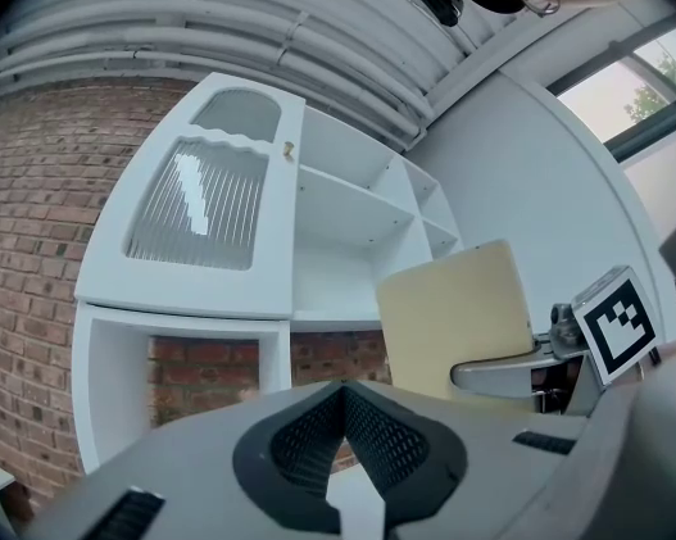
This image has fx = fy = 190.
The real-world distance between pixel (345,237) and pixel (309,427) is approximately 63.8 centimeters.
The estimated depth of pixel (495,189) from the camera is 83.4 centimeters.
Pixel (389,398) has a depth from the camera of 8.1 centimeters.
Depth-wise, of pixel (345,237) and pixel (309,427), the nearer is pixel (309,427).
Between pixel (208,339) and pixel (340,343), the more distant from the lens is pixel (340,343).
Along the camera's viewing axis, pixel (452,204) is 106.2 centimeters out.
